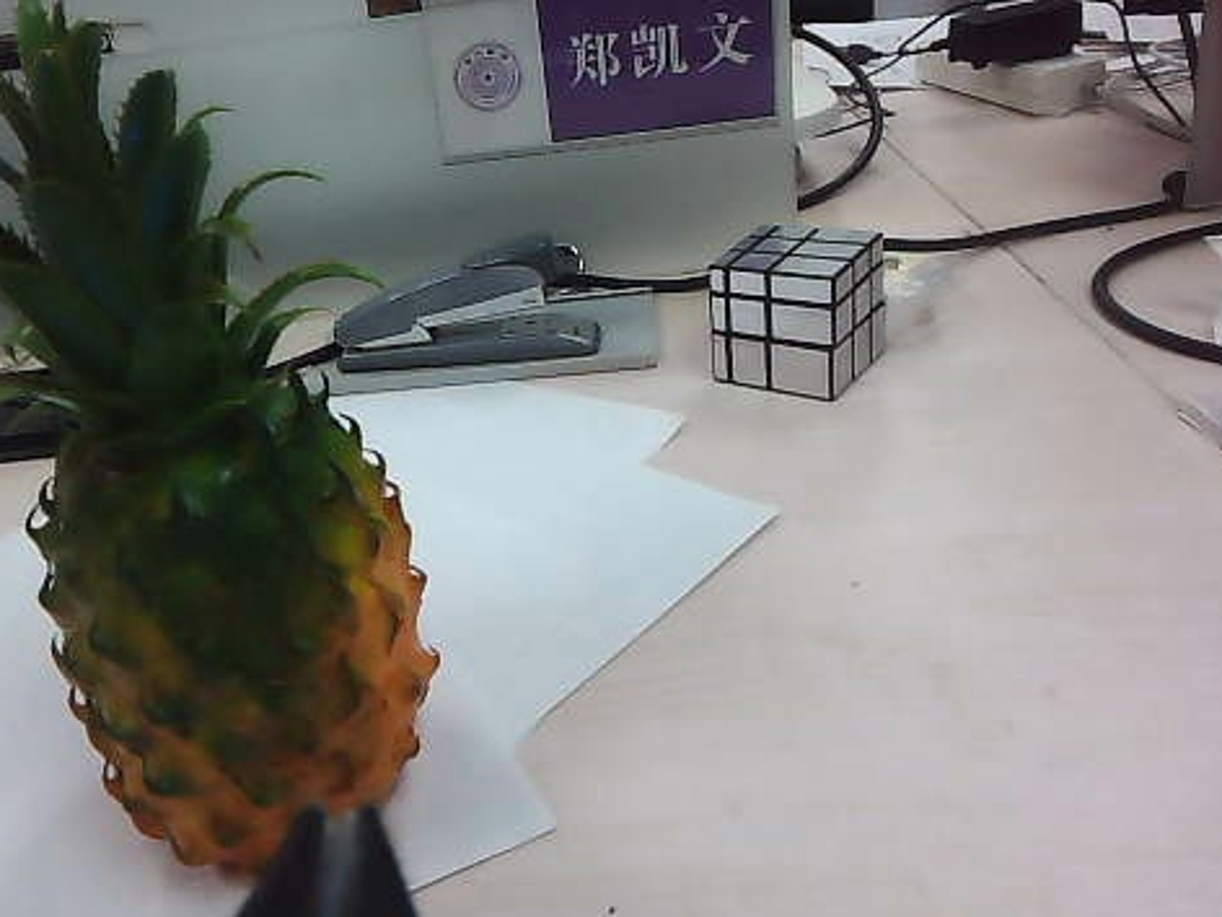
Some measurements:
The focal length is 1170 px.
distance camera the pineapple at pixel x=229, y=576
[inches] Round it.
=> 11 in
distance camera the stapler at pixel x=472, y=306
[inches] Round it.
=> 23 in
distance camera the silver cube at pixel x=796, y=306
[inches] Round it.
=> 20 in
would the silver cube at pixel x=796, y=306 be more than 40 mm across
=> yes
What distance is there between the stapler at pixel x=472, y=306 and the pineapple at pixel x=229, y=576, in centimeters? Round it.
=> 33 cm
